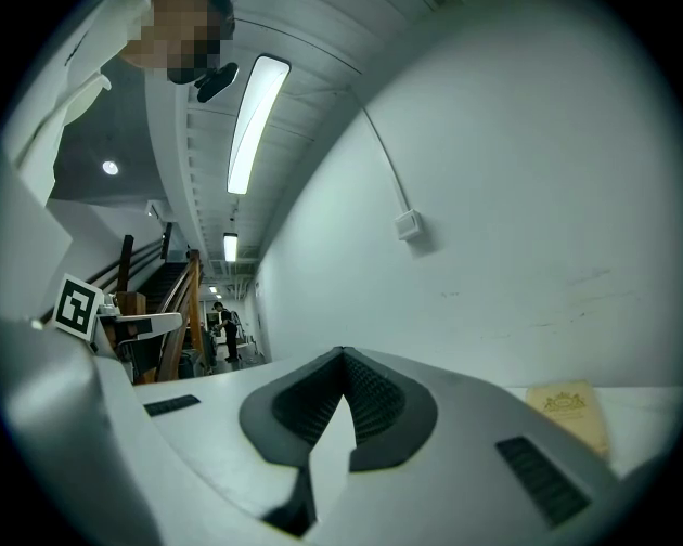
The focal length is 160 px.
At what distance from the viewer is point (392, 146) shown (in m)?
0.619

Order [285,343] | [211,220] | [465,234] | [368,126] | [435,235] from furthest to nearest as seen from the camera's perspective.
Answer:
[211,220]
[285,343]
[368,126]
[435,235]
[465,234]

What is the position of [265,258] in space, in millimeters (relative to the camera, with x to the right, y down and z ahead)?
(-1462, -277, 2970)

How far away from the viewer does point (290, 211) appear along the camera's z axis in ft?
5.801

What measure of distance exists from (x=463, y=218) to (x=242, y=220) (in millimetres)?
2984

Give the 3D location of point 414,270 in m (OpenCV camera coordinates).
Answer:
(0.275, -0.010, 0.585)

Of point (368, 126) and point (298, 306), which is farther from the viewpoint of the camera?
point (298, 306)

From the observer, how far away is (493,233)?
0.359m

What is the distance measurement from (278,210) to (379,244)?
2.021 m

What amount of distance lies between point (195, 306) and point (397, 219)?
3.439 meters

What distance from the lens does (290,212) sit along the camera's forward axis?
1.750 m

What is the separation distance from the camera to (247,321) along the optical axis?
4.806 metres

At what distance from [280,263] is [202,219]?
164.3 centimetres

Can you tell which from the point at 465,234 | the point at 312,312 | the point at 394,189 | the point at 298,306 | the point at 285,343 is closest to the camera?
the point at 465,234

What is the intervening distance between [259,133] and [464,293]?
4.713 feet

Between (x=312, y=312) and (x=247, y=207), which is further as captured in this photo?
(x=247, y=207)

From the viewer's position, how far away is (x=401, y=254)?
628 mm

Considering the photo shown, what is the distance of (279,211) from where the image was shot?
85.25 inches

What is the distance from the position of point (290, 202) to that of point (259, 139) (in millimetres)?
888

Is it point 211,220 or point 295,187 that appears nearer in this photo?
point 295,187

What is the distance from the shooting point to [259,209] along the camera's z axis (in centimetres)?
228.0

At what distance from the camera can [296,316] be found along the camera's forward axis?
63.76 inches

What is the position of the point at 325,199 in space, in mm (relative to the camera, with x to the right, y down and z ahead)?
(-112, -520, 1103)
